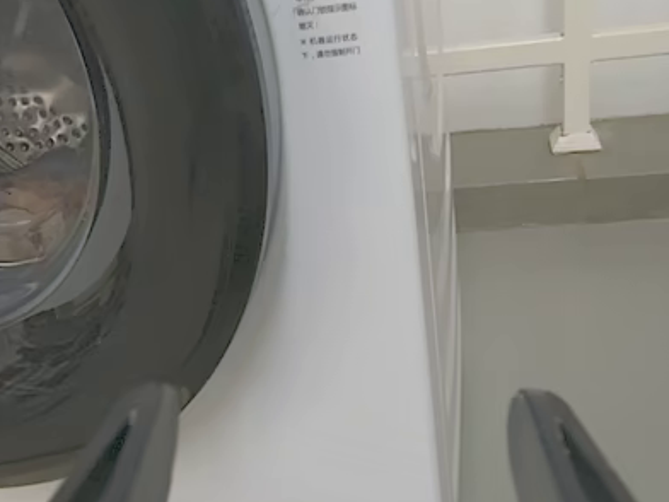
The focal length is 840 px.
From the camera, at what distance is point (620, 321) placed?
919 millimetres

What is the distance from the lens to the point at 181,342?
1.371 ft

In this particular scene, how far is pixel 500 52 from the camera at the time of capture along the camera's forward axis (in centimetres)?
107.0

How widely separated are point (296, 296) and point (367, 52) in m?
0.134

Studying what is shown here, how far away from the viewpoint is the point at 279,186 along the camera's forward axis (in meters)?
0.420

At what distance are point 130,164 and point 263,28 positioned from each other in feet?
0.292

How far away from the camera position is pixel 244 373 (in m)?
0.474

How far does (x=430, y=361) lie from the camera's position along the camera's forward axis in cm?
45.6

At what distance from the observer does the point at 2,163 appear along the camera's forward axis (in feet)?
1.566

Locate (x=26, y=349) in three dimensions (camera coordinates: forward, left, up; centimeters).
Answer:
(46.4, 17.2, -5.5)

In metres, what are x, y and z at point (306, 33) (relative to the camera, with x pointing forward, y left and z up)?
(0.386, 0.013, 0.099)

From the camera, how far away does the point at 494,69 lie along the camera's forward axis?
1.092 meters

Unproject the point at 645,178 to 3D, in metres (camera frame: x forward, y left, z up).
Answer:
(1.121, -0.410, 0.096)

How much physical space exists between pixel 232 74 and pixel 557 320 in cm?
66.1

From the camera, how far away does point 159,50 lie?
362mm

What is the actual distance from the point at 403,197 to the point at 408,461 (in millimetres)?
162

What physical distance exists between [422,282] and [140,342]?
0.483ft
